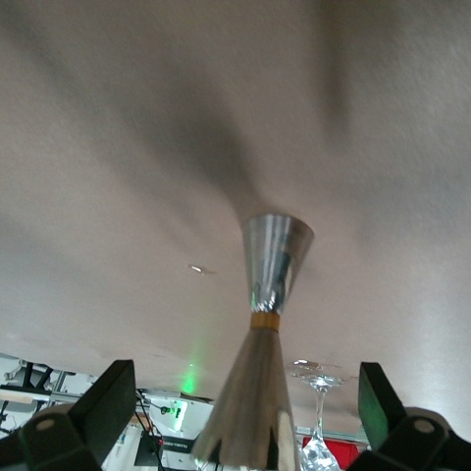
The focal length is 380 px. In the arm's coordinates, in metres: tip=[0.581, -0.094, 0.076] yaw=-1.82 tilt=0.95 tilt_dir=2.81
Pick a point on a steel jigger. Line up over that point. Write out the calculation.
Steel jigger: at (271, 294)
Where the gripper would land: (252, 344)
Error right in the image ≈ 0.006 m
Error up in the image ≈ -0.003 m
Image right, in the arm's axes = (cos(yaw), sin(yaw)) = (cos(-1.82), sin(-1.82)) = (-0.247, -0.969)
Image up, in the arm's axes = (-sin(yaw), cos(yaw)) = (0.969, -0.247)
Move = error right × image right + error up × image up = 0.006 × (-0.247, -0.969) + (-0.003) × (0.969, -0.247) = (-0.004, -0.005) m
Target = tip + move = (0.581, -0.094) + (-0.004, -0.005) = (0.577, -0.099) m
Length of the move = √((-0.004)² + (-0.005)²) = 0.006 m
Lined up already (within 0.02 m)? 0.006 < 0.02, so yes
